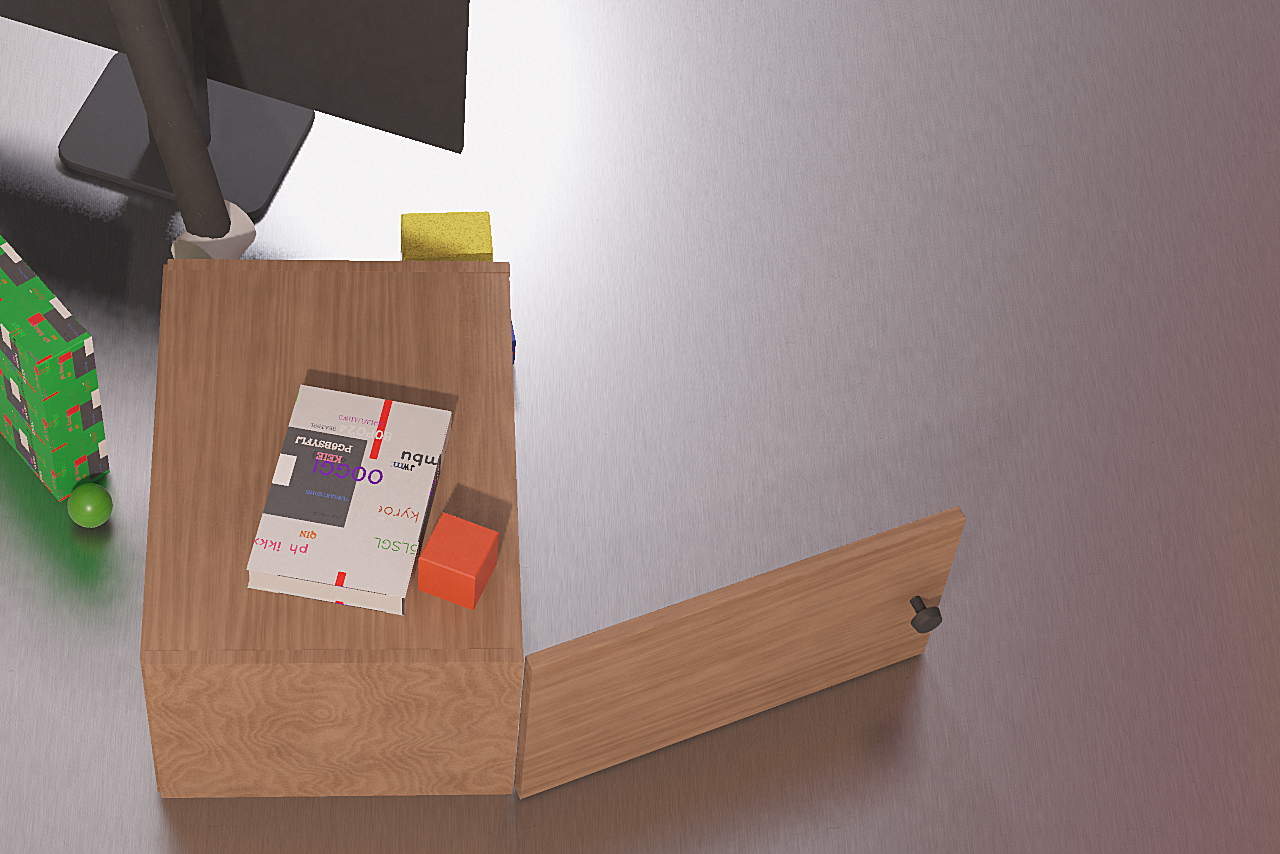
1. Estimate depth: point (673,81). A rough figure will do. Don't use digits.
two hundred eighty-two centimetres
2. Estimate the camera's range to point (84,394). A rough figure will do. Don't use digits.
two hundred thirty-seven centimetres
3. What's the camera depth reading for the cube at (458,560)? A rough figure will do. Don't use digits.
two hundred fourteen centimetres
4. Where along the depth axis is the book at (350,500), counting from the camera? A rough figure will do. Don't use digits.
two hundred nineteen centimetres
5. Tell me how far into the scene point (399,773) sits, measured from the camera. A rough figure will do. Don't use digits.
two hundred twenty-eight centimetres
